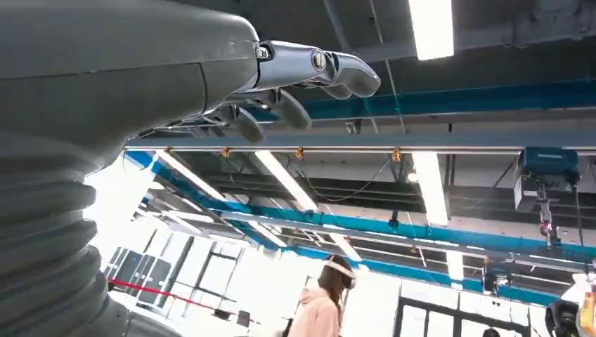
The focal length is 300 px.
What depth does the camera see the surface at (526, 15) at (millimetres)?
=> roughly 1598 millimetres
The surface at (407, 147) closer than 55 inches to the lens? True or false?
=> false
